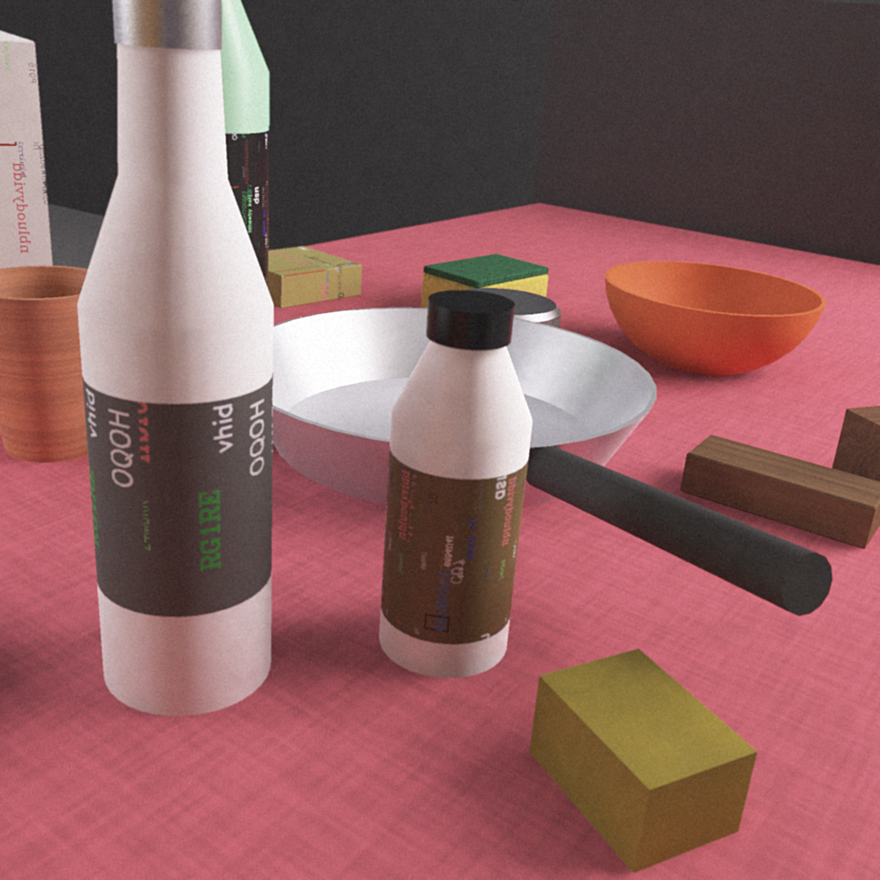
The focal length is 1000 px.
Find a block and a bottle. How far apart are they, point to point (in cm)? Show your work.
Block: pixel (641, 757), depth ≈ 29.5 cm
Bottle: pixel (178, 385), depth ≈ 29.9 cm
Offset in the image plane ≈ 17.6 cm
Depth offset = 29.9 − 29.5 = 0.4 cm
Total distance = √(offset in the image plane² + depth offset²) = √(17.6² + 0.4²) = 17.6 cm
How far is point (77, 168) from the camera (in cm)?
438.0
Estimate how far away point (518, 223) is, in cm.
124.0
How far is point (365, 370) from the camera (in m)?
0.661
